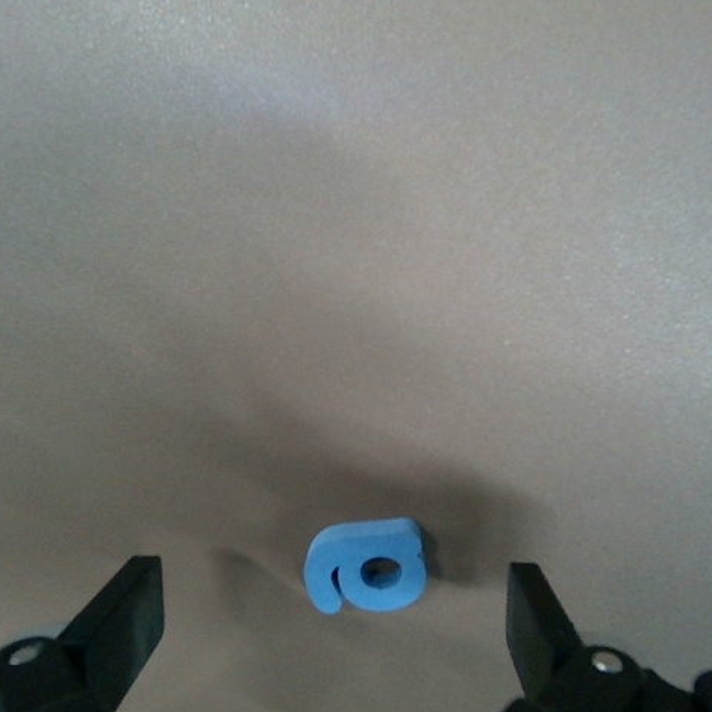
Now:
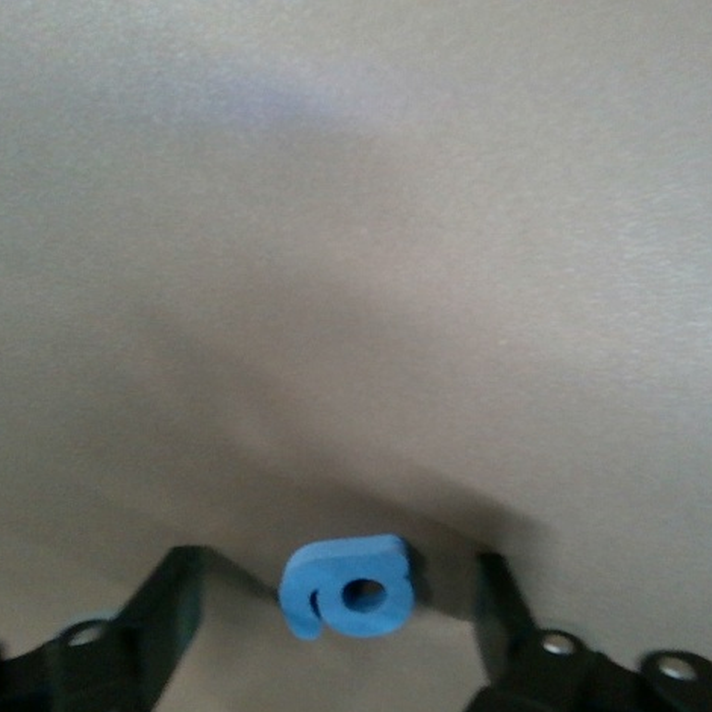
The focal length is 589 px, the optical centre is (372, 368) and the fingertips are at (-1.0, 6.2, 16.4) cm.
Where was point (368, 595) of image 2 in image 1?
[384, 572]
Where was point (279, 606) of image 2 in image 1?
[303, 582]
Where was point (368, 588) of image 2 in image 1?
[385, 566]
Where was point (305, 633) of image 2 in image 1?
[327, 608]
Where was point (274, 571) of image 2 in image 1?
[298, 551]
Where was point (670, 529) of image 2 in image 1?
[661, 514]
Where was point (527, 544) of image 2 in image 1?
[531, 526]
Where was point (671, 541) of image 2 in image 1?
[663, 526]
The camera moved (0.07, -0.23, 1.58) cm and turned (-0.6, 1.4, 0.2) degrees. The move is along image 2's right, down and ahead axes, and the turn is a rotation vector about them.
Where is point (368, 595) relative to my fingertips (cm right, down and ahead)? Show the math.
In image 1: (384, 572)
Lens distortion: small
Without the rotation = (384, 572) rotated by (0.6, -1.4, -0.2) degrees = (370, 565)
Disparity in y = 565 - 595 = -30 px
Pixels from centre = 565 - 368 = 197 px
Depth = (focal length * move down - pixels from centre * move ahead) / disparity = (589 * (-0.23) - 197 * 1.58) / (-30) = (-135.47 - 311.26) / (-30) = -446.73 / (-30) = 14.9 cm
Right of the camera = (x - centre x) * depth / focal length = (368 - 372) * 14.9 / 589 = -0.1 cm
Down from the camera = (y - centre y) * depth / focal length = (595 - 368) * 14.9 / 589 = 5.7 cm
From the fingertips = (right, down, depth) - fingertips = (-0.1, 5.7, 14.9) - (-1.0, 6.2, 16.4) = (0.9, -0.5, -1.5) cm
Between the fingers? yes
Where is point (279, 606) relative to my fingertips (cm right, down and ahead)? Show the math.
In image 1: (303, 582)
Lens distortion: small
Without the rotation = (303, 582) rotated by (0.6, -1.4, -0.2) degrees = (289, 576)
Disparity in y = 576 - 606 = -30 px
Pixels from centre = 576 - 368 = 208 px
Depth = (focal length * move down - pixels from centre * move ahead) / disparity = (589 * (-0.23) - 208 * 1.58) / (-30) = (-135.47 - 328.64) / (-30) = -464.11 / (-30) = 15.5 cm
Right of the camera = (x - centre x) * depth / focal length = (279 - 372) * 15.5 / 589 = -2.4 cm
Down from the camera = (y - centre y) * depth / focal length = (606 - 368) * 15.5 / 589 = 6.3 cm
From the fingertips = (right, down, depth) - fingertips = (-2.4, 6.3, 15.5) - (-1.0, 6.2, 16.4) = (-1.4, 0.1, -0.9) cm
Between the fingers? yes
